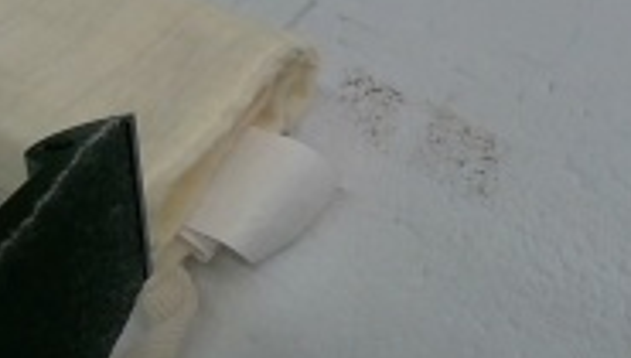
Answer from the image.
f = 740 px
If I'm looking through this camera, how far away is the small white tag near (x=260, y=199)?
About 16.8 cm

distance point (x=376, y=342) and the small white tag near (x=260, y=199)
About 4.0 cm

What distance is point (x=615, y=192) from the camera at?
About 18.2 cm

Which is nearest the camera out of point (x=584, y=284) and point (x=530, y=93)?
Point (x=584, y=284)

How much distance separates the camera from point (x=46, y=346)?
About 7.6 cm

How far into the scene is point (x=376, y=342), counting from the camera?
About 15.9 cm

